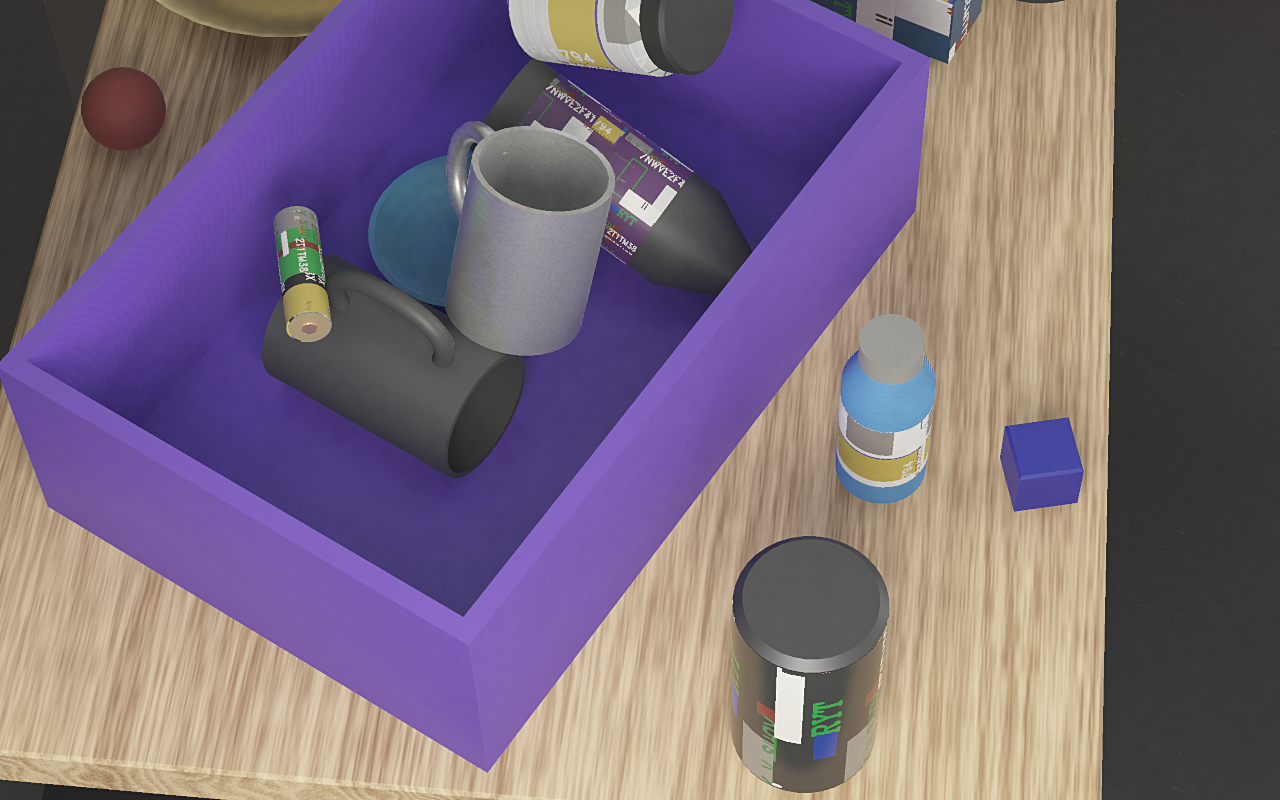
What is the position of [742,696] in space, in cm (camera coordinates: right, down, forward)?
(4.4, 12.8, 122.5)

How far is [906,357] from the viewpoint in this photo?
1274mm

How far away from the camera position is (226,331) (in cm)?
141.5

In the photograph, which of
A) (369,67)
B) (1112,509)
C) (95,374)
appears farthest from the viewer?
(1112,509)

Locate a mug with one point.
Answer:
(400, 371)

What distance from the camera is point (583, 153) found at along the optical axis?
1325mm

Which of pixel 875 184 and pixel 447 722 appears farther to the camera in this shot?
pixel 875 184

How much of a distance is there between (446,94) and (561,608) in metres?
0.353

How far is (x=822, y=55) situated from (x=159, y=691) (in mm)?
441

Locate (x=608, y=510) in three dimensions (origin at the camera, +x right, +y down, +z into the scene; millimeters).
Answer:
(-14, 49, 1254)

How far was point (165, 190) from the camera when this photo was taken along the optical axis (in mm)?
1317

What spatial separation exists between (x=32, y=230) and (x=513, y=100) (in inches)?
27.73

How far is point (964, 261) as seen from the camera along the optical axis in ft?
4.703

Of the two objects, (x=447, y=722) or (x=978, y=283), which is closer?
(x=447, y=722)

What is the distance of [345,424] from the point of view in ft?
4.537

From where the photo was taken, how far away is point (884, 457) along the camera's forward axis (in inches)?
51.99

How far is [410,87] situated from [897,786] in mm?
453

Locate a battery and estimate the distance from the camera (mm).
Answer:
(302, 274), 1313 mm

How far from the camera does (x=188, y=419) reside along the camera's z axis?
1.386 meters
